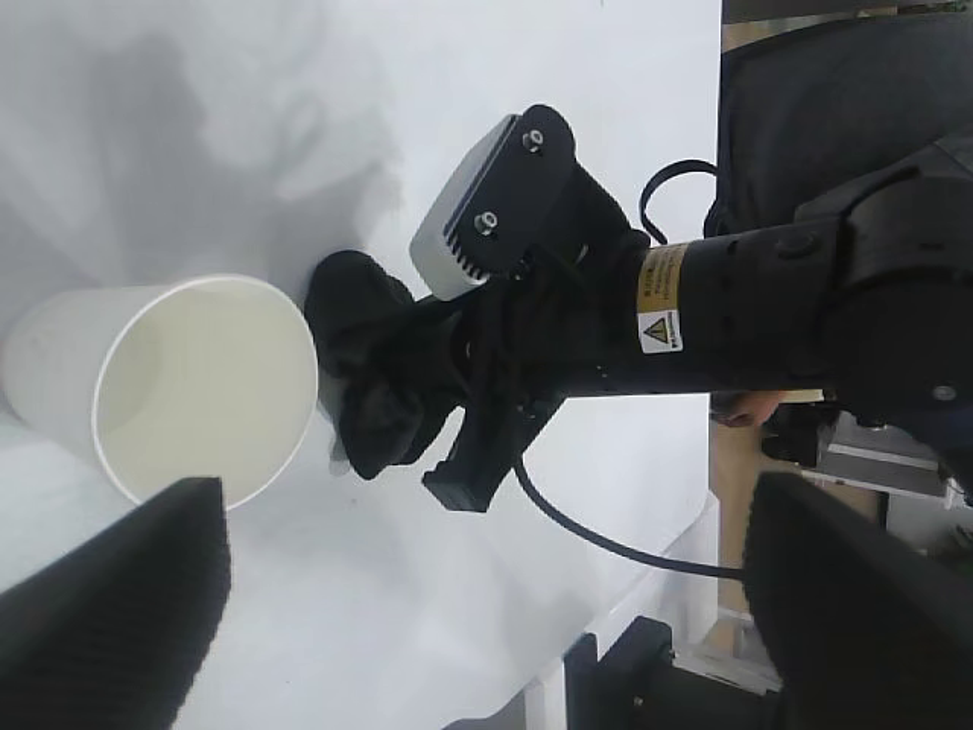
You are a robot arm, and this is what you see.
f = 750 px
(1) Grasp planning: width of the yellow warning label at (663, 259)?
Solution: 1.3cm.
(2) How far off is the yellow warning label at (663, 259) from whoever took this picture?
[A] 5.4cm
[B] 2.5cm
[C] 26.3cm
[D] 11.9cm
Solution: [C]
